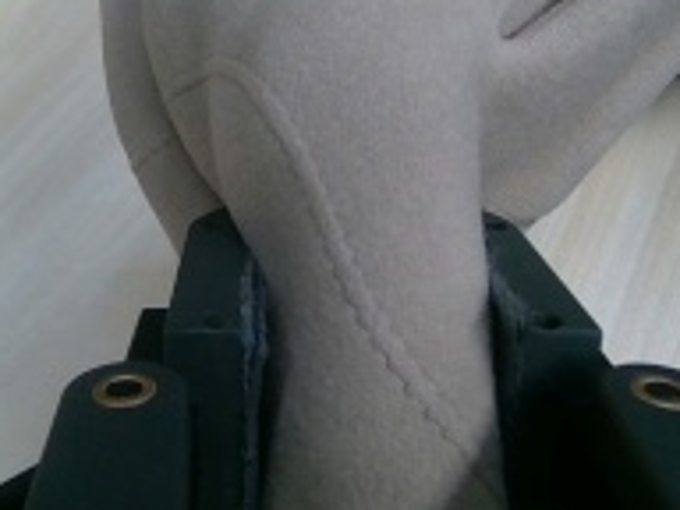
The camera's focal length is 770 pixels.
the surface at (621, 458) depth value:
6.9 centimetres
the surface at (122, 412) depth value:
6.9 centimetres
the surface at (483, 387) depth value:
8.6 centimetres
the surface at (465, 278) depth value:
8.8 centimetres
the surface at (490, 412) depth value:
8.6 centimetres
the surface at (511, 394) depth value:
8.3 centimetres
depth to the surface at (327, 86):
8.6 centimetres
estimated 3D distance, the surface at (621, 458) to the surface at (122, 412):
4.4 centimetres
